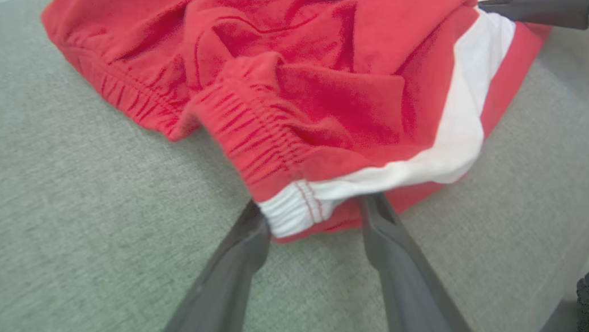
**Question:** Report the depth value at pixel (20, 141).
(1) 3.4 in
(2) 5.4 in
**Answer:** 2

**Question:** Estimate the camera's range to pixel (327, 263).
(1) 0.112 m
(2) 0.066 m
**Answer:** 1

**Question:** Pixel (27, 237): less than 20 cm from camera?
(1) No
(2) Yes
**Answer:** 2

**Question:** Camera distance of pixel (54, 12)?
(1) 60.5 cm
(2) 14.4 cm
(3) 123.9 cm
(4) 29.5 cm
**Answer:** 2

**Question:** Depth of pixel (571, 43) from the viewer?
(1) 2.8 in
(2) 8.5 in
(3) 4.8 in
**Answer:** 2

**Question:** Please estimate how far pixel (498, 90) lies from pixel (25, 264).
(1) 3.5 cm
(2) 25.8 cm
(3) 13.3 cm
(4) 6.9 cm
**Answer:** 2

